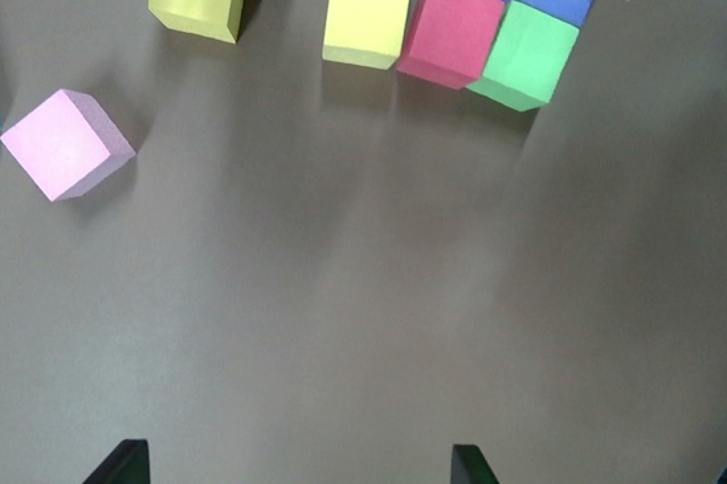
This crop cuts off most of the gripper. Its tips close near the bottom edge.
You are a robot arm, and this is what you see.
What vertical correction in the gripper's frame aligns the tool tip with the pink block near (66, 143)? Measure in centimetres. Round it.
15 centimetres up
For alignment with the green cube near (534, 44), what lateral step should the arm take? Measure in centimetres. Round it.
17 centimetres right
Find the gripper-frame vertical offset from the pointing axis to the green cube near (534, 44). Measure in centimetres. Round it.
22 centimetres up
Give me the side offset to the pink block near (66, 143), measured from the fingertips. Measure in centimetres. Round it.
20 centimetres left
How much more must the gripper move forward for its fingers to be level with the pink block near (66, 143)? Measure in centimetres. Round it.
24 centimetres
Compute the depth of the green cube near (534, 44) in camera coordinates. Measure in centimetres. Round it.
40 centimetres
